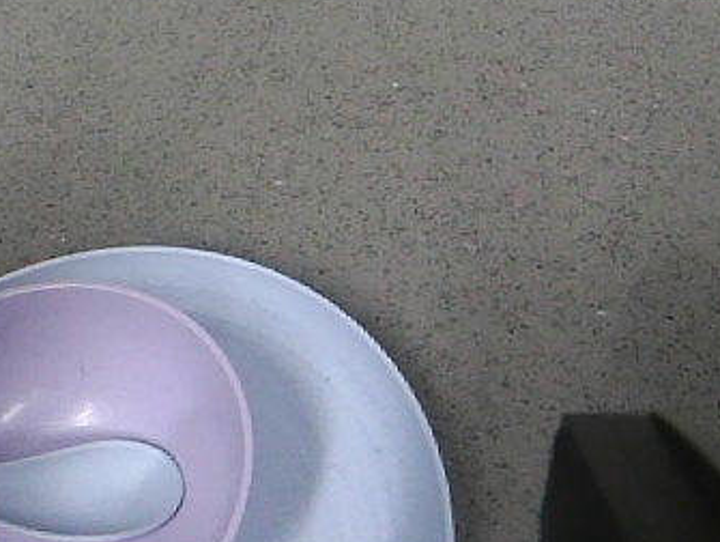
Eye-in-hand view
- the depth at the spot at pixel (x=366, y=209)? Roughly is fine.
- 46 cm or so.
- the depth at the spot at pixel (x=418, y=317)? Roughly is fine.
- 43 cm or so.
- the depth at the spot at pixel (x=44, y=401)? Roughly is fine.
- 37 cm or so.
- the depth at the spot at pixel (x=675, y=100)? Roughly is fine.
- 50 cm or so.
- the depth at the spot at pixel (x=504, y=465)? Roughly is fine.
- 39 cm or so.
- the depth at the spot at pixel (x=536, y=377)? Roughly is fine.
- 41 cm or so.
